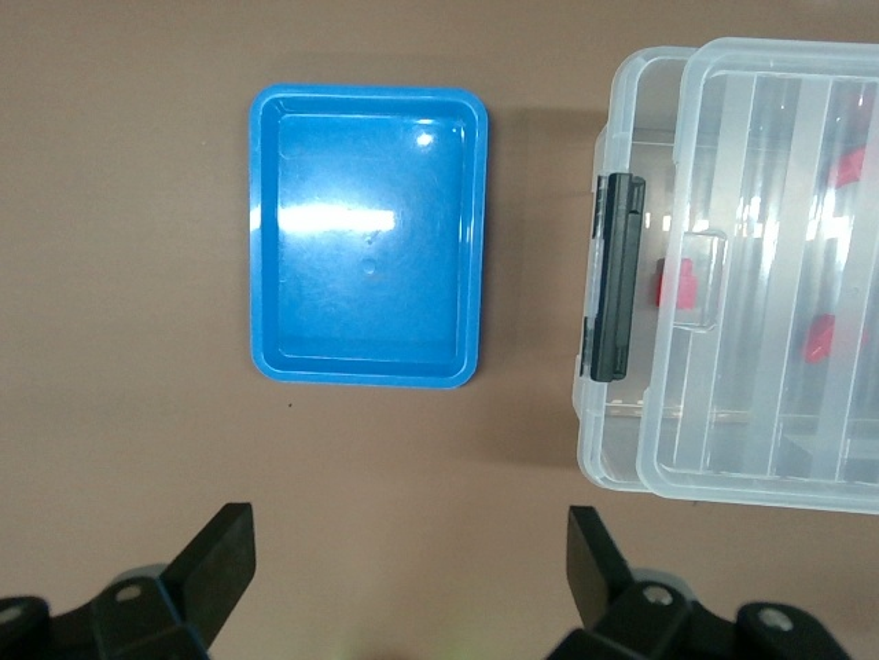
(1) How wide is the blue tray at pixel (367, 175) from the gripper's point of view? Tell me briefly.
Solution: The blue tray at pixel (367, 175) is roughly 264 mm across.
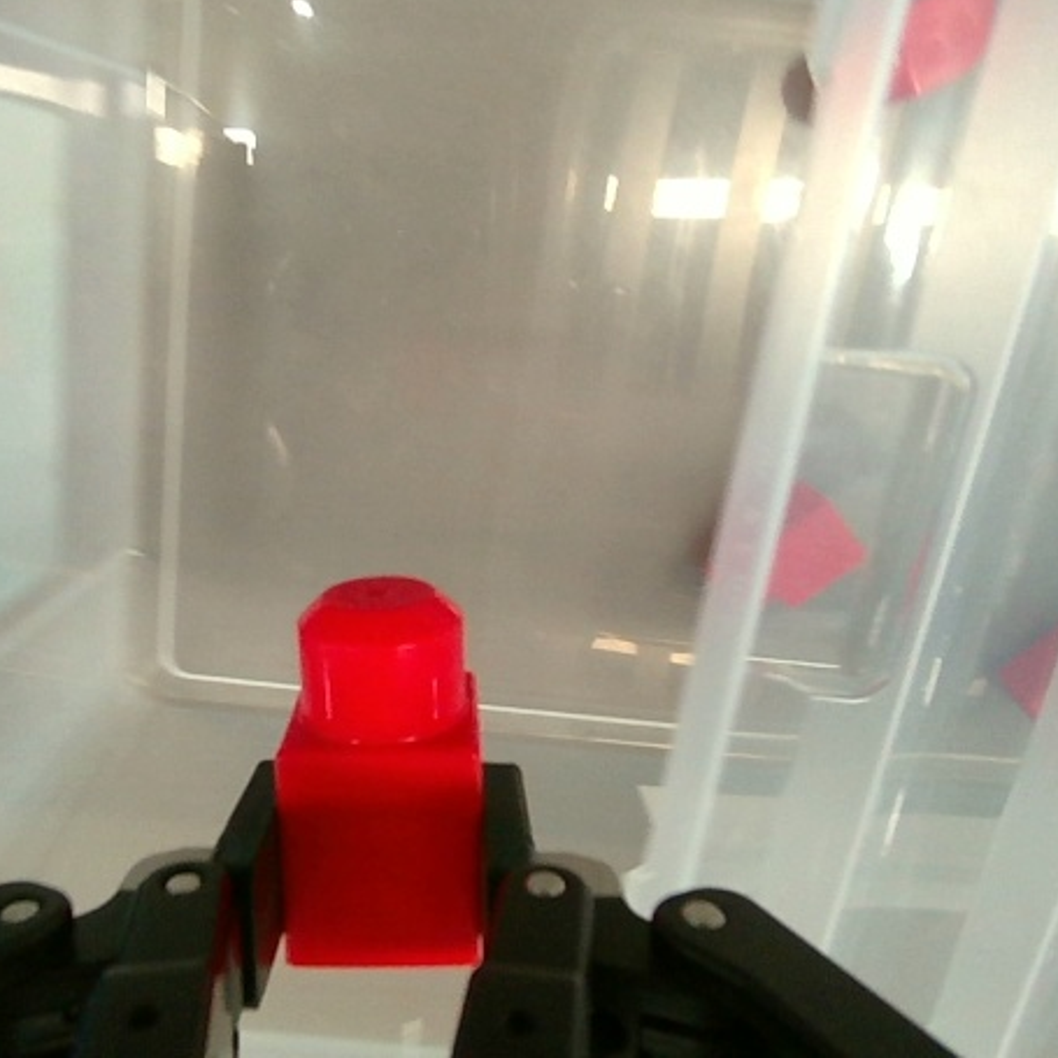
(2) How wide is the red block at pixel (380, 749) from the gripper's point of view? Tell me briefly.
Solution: The red block at pixel (380, 749) is roughly 31 mm across.
